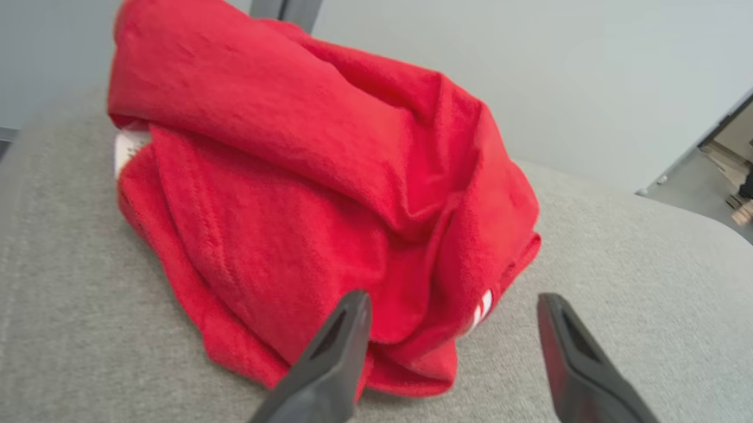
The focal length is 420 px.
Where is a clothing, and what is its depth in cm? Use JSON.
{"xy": [321, 183], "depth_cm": 16.5}
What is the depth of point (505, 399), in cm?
22.1
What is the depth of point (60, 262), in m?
0.18
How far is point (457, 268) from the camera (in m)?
0.15
